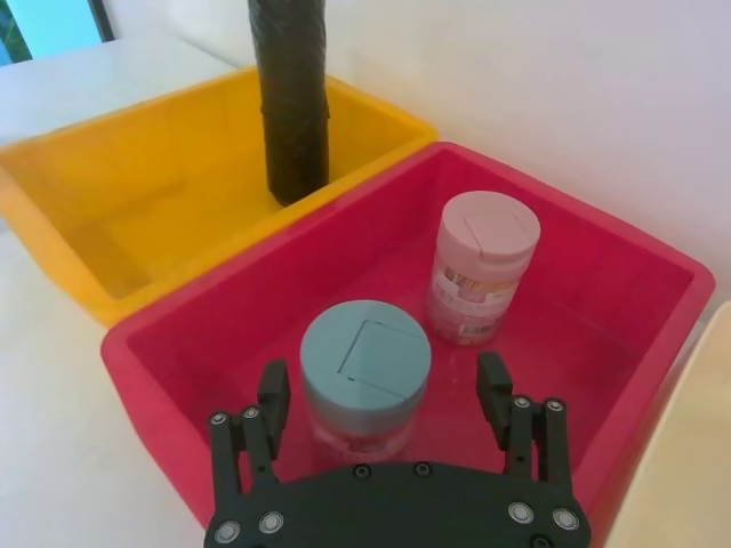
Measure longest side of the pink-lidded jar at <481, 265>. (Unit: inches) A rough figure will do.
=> 3
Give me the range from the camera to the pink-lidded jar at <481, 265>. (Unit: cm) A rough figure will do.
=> 21
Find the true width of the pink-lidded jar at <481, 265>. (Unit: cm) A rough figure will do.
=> 5
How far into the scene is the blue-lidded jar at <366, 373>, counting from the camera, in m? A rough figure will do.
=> 0.16
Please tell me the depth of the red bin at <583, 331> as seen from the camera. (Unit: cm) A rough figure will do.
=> 27
